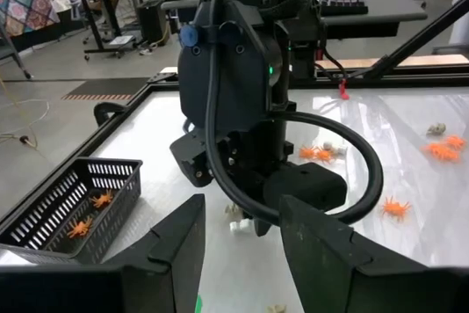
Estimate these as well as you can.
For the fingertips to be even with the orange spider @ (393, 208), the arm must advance 19.3 centimeters.
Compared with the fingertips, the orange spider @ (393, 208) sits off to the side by 19.4 centimeters to the right.
